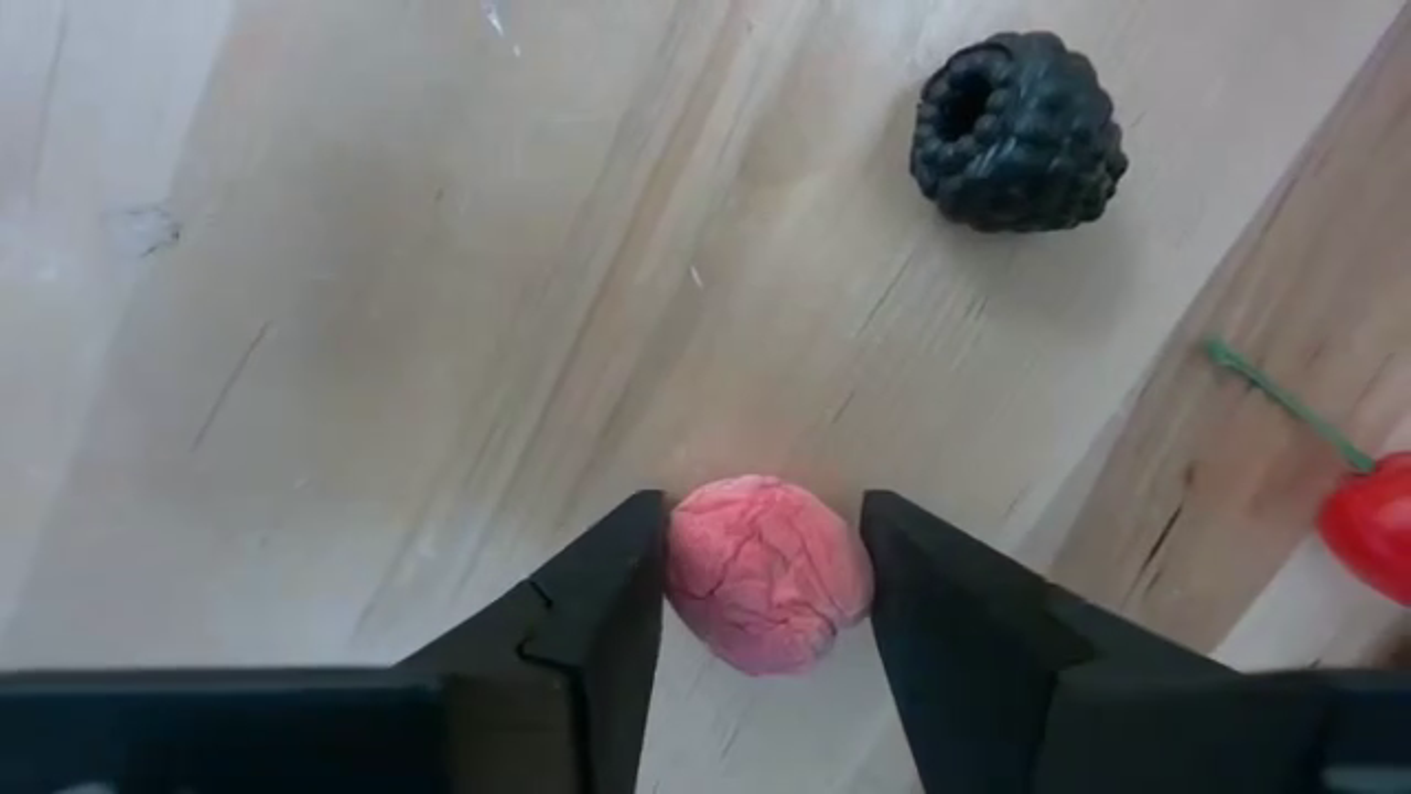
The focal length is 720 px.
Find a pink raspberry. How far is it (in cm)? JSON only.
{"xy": [763, 574], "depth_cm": 9.1}
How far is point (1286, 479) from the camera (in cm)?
11.3
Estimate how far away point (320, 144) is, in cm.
9.1
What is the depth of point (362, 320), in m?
0.098
